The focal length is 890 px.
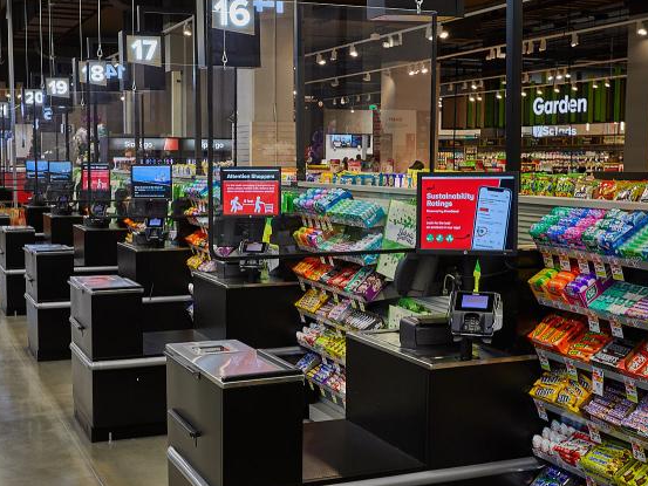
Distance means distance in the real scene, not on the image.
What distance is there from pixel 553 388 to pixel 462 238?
2.39 feet

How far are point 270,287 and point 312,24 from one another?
2049 millimetres

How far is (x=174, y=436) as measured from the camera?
383 cm

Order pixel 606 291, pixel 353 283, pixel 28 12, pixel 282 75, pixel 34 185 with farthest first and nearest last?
pixel 28 12 → pixel 34 185 → pixel 282 75 → pixel 353 283 → pixel 606 291

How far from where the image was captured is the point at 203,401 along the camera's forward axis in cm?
345

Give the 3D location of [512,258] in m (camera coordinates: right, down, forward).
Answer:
(0.79, 0.07, 3.81)

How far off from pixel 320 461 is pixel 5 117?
13.7 metres

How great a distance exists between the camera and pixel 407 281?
424cm

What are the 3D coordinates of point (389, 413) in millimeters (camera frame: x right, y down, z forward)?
(286, 747, 3897)

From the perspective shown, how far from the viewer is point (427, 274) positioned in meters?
4.22

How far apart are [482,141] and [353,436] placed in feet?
85.3

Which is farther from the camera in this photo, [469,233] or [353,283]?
[353,283]

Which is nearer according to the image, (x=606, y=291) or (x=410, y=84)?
(x=606, y=291)

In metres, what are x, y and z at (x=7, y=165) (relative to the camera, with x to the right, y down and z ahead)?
(-6.29, -1.54, 17.41)

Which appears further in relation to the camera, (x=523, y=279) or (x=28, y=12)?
(x=28, y=12)

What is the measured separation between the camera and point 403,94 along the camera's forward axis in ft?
29.3

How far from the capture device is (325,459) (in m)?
3.66

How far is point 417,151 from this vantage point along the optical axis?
31.4 feet

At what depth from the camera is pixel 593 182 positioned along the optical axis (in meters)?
7.40

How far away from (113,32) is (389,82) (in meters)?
20.0

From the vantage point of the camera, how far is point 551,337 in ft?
12.2

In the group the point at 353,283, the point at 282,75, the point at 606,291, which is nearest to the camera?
the point at 606,291

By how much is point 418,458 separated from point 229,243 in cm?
204
